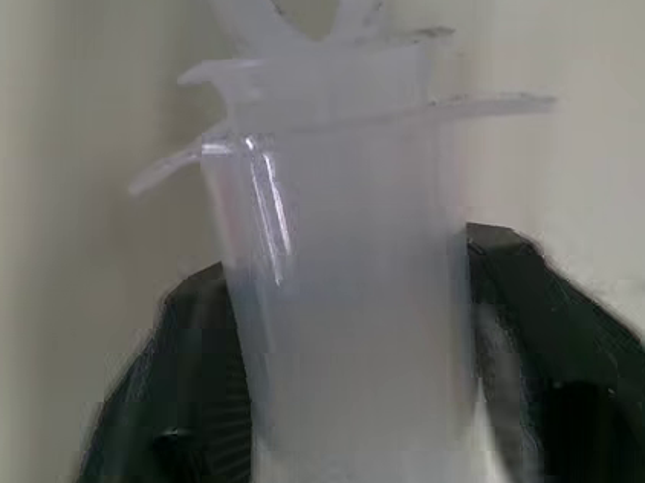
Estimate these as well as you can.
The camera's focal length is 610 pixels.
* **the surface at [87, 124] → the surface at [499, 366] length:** 3.7 inches
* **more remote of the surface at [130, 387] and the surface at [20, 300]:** The surface at [20, 300]
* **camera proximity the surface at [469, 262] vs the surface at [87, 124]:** The surface at [469, 262]
